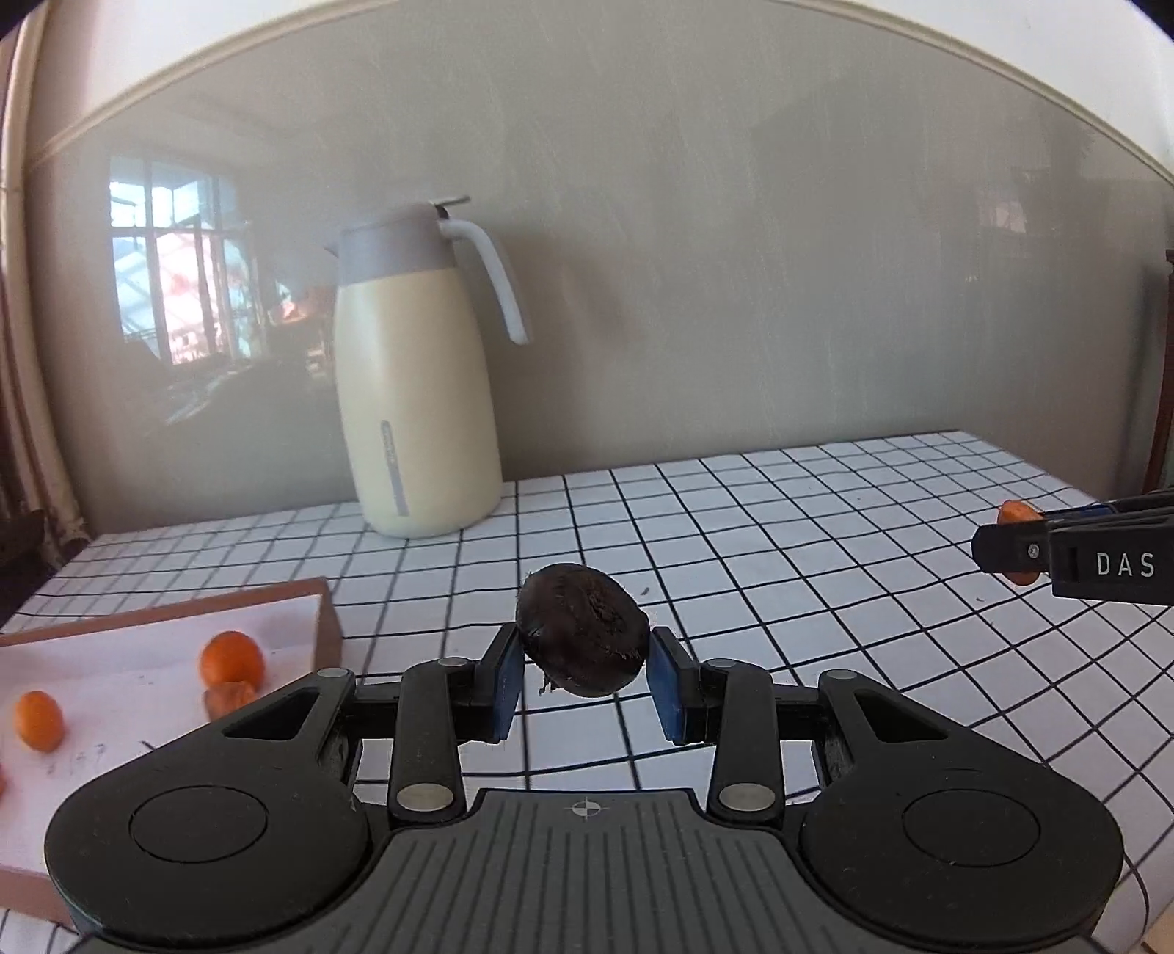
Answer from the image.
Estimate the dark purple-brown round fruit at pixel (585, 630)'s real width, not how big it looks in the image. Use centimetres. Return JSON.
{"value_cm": 3.9}
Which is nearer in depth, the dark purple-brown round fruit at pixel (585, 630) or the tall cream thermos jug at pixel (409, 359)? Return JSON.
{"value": "dark purple-brown round fruit"}
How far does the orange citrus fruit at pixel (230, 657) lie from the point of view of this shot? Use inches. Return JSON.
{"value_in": 10.1}
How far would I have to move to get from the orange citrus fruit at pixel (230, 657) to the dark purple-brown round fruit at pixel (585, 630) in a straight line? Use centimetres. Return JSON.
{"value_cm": 23.9}
